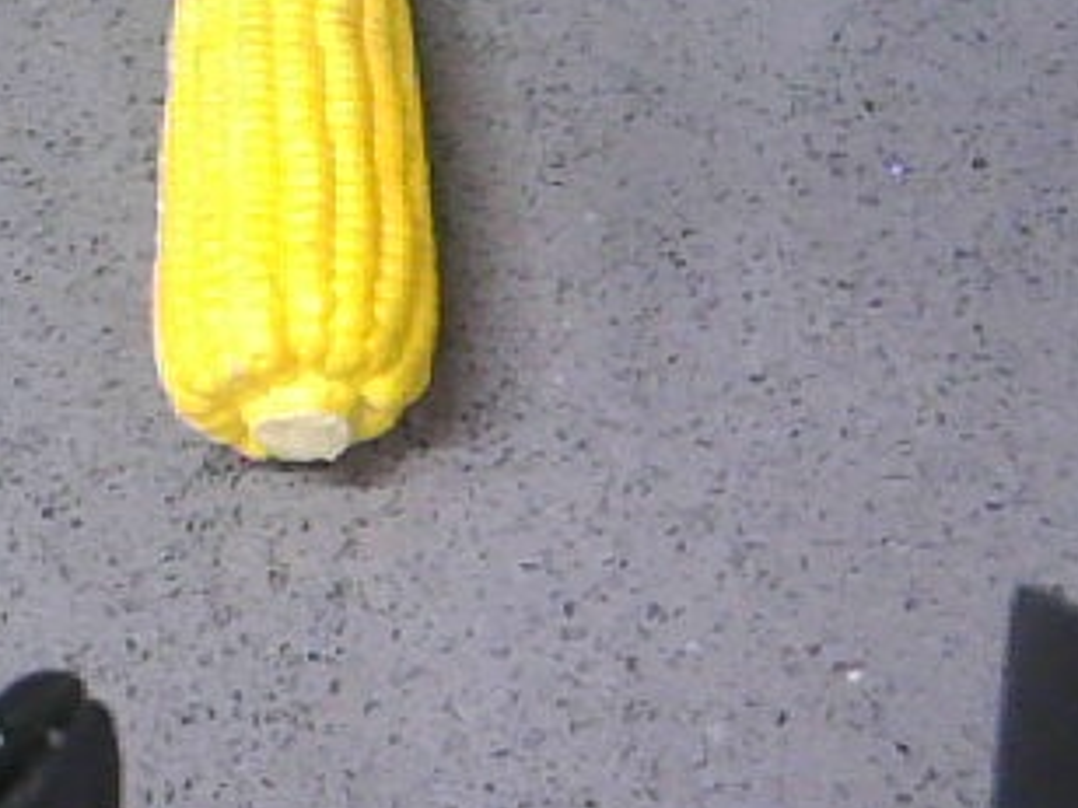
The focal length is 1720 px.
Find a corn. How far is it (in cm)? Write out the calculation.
Position in the image: (292, 180)
Endpoints: (169, 106), (418, 106)
Apparent span = 418 - 169 = 249 px
Actual span ≈ 4.7 cm
Depth = focal length × actual span / apparent span = 1720 × 4.7 / 249 = 32.5 cm
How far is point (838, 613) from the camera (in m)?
0.305
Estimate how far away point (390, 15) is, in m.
0.344
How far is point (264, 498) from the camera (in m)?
0.322
